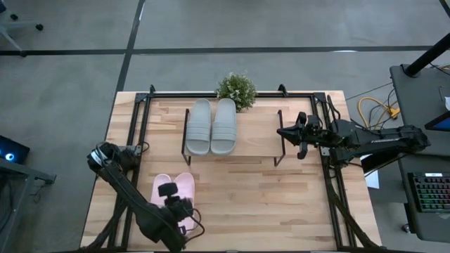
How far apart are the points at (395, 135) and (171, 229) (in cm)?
77.1
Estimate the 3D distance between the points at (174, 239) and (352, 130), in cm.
61.4
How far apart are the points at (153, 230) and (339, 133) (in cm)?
59.4
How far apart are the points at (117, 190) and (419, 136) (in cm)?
98.2
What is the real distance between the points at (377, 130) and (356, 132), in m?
0.07
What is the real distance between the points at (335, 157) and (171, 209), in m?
0.66
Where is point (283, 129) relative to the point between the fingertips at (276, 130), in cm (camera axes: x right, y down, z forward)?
2.3, -0.3, -0.6
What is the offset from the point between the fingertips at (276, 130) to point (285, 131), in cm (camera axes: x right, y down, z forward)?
2.8, 0.2, -1.5
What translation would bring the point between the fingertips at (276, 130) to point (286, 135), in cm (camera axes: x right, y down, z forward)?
3.1, 1.7, -1.3
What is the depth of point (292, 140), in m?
0.77
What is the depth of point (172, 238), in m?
0.64
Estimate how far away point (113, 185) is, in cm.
60.0
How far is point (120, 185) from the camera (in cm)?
60.4
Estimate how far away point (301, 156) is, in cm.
71.5
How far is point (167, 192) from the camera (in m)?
0.78
